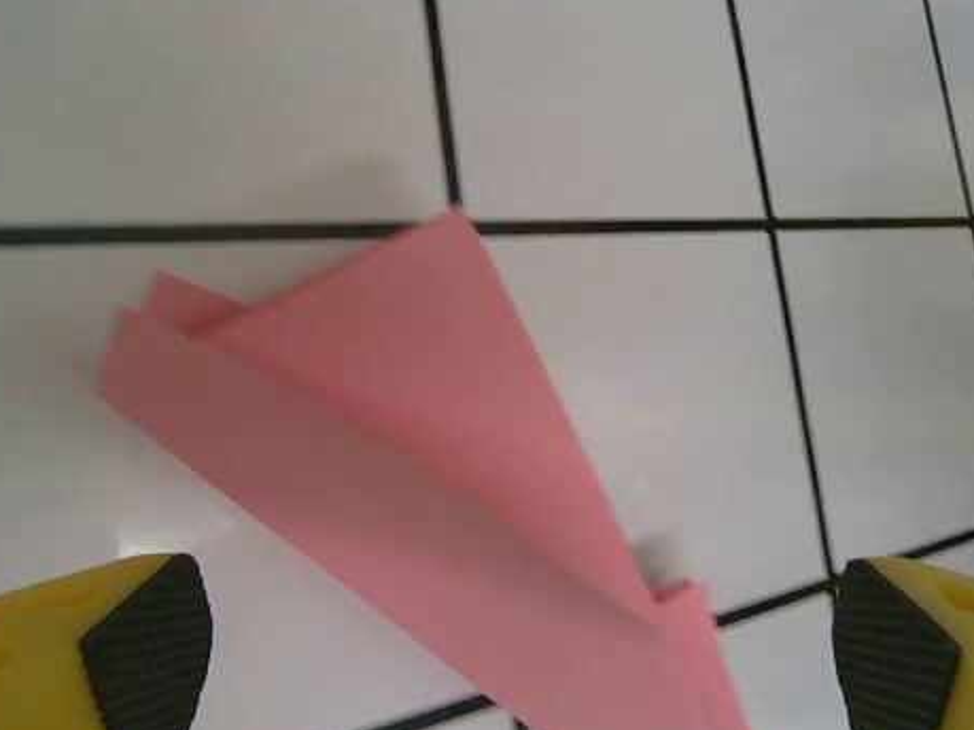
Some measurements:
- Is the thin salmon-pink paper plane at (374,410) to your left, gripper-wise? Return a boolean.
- true
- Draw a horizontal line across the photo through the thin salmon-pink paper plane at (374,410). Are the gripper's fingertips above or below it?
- below
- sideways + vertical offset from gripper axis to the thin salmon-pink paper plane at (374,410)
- left 1.2 inches, down 1.0 inches
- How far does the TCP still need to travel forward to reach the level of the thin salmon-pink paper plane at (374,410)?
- 2.9 inches
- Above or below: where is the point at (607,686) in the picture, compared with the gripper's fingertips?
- below
